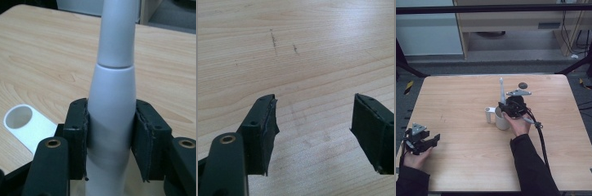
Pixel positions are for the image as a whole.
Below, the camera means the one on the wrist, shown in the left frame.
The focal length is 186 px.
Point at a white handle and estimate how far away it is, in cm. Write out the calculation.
Position in the image: (111, 102)
Opposite edges: (88, 101), (135, 103)
Apparent size = sqrt((135 - 88)^2 + (103 - 101)^2) = 47 px
Physical size: about 2.3 cm
Distance from the camera = focal length * physical size / apparent size = 186 * 2.3 / 47 = 9.1 cm
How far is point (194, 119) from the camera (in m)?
0.22
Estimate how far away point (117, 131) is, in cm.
8.8
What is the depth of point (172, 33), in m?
0.33
